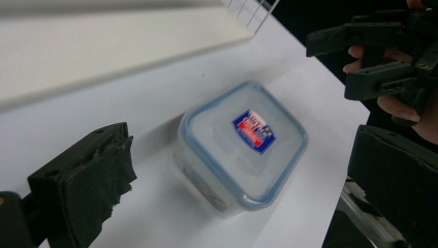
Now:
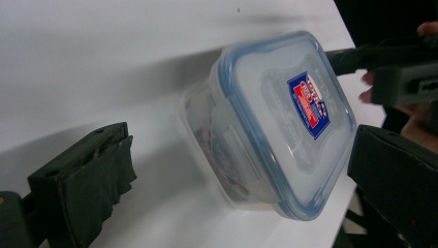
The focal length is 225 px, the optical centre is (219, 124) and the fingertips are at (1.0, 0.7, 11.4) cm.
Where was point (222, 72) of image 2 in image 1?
[182, 131]
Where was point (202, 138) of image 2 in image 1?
[187, 173]
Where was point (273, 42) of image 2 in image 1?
[218, 100]
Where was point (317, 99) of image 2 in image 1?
[261, 126]
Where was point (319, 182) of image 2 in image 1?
[270, 181]
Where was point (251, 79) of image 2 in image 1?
[203, 129]
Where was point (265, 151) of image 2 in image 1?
[219, 171]
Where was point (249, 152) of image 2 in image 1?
[209, 174]
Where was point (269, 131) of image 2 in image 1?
[220, 158]
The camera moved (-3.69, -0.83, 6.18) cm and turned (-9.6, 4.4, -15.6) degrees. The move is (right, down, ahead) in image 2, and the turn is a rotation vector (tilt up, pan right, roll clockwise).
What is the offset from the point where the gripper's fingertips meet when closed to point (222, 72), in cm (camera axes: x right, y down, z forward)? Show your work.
In image 1: (182, 131)
Lens distortion: small
With the camera's turn undone = (182, 131) rotated by (9.6, -4.4, 15.6) degrees = (168, 80)
Disparity in x = 168 - 222 = -54 px
Pixels from centre = 168 - 219 = -51 px
Depth = (focal length * move right - pixels from centre * move ahead) / disparity = (225 * (-3.69) - (-51) * 6.18) / (-54) = (-830.25 - (-315.18)) / (-54) = -515.07 / (-54) = 9.5 cm
Right of the camera = (x - centre x) * depth / focal length = (222 - 219) * 9.5 / 225 = 0.1 cm
Down from the camera = (y - centre y) * depth / focal length = (72 - 124) * 9.5 / 225 = -2.2 cm
From the fingertips = (right, down, depth) - fingertips = (0.1, -2.2, 9.5) - (1.0, 0.7, 11.4) = (-0.9, -2.9, -1.9) cm
If I closed now, would that point be between the fingertips? no
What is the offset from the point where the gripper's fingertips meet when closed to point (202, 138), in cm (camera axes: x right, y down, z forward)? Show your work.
In image 1: (187, 173)
Lens distortion: small
With the camera's turn undone = (187, 173) rotated by (9.6, -4.4, 15.6) degrees = (163, 123)
Disparity in x = 163 - 202 = -39 px
Pixels from centre = 163 - 219 = -56 px
Depth = (focal length * move right - pixels from centre * move ahead) / disparity = (225 * (-3.69) - (-56) * 6.18) / (-39) = (-830.25 - (-346.08)) / (-39) = -484.17 / (-39) = 12.4 cm
Right of the camera = (x - centre x) * depth / focal length = (202 - 219) * 12.4 / 225 = -0.9 cm
Down from the camera = (y - centre y) * depth / focal length = (138 - 124) * 12.4 / 225 = 0.8 cm
From the fingertips = (right, down, depth) - fingertips = (-0.9, 0.8, 12.4) - (1.0, 0.7, 11.4) = (-1.9, 0.1, 1.0) cm
If I closed now, would that point be between the fingertips? maybe
